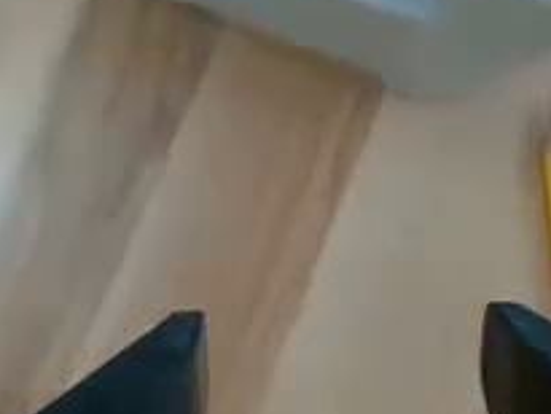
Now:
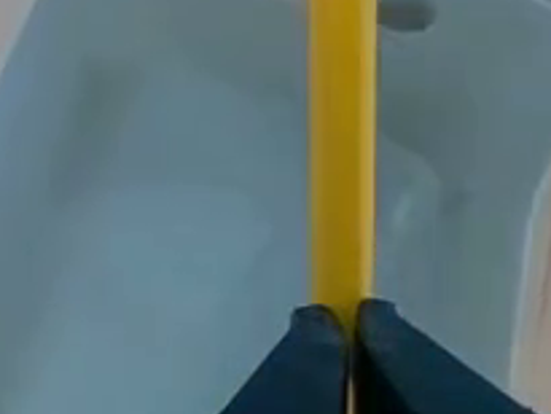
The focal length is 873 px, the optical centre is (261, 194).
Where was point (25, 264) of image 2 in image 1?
out of view
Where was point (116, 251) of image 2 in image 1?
out of view
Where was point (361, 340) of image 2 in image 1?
on the gripper
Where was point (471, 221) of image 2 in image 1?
out of view
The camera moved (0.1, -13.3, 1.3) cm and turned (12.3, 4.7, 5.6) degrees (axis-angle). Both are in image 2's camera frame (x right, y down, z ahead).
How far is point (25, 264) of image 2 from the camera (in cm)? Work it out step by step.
Same point in image 1: out of view, so can't triangulate
Depth ≈ 25.3 cm
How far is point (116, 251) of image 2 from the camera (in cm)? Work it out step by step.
Same point in image 1: out of view, so can't triangulate
Depth ≈ 26.0 cm
